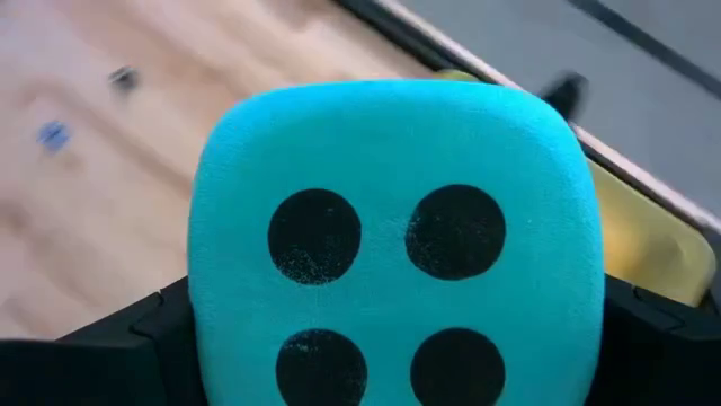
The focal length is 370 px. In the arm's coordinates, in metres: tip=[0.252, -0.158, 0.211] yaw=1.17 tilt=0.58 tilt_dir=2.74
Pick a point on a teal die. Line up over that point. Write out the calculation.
Teal die: at (393, 244)
Spot straight below the gripper: (394, 264)
Gap right in the image ~ -0.004 m
Gap up in the image ~ 0.002 m
Image right, in the arm's axes = (cos(yaw), sin(yaw)) = (cos(1.17), sin(1.17)) = (0.390, 0.921)
Image up, in the arm's axes = (-sin(yaw), cos(yaw)) = (-0.921, 0.390)
Move = gap right * image right + gap up * image up = -0.004 * (0.390, 0.921) + 0.002 * (-0.921, 0.390) = (-0.003, -0.003) m
Goal = tip + move = (0.252, -0.158) + (-0.003, -0.003) = (0.249, -0.161) m
Distance to move = sqrt((-0.003)**2 + (-0.003)**2) = 0.004 m
Lined up before moving (within 0.02 m)? 0.004 < 0.02, so yes
